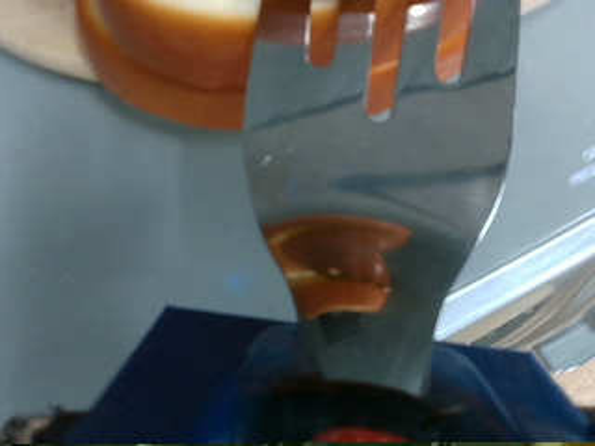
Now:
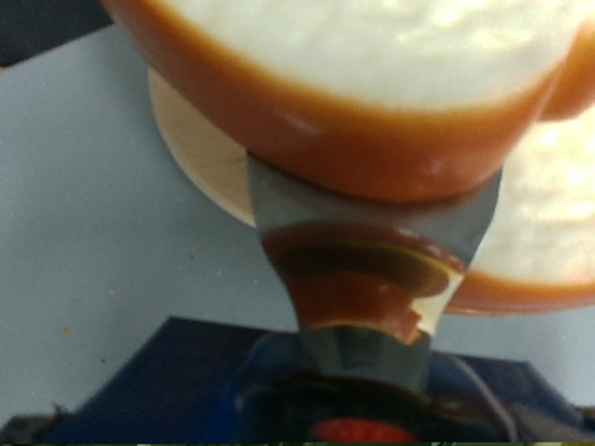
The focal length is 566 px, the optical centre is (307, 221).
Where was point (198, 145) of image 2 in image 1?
out of view
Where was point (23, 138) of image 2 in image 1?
out of view
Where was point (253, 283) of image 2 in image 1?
[39, 123]
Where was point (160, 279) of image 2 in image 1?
out of view
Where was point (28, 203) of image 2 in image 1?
out of view
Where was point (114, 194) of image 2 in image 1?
out of view
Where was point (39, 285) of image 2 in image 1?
out of view
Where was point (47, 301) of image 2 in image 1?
out of view
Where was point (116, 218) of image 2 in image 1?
out of view
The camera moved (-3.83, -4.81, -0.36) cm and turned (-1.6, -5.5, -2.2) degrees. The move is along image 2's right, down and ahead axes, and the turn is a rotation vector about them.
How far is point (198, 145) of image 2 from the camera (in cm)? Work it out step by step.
Match in image 1: out of view, so can't triangulate
Depth by eye ≈ 14.6 cm
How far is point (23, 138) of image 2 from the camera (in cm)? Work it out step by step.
Match in image 1: out of view, so can't triangulate
Depth by eye ≈ 16.4 cm
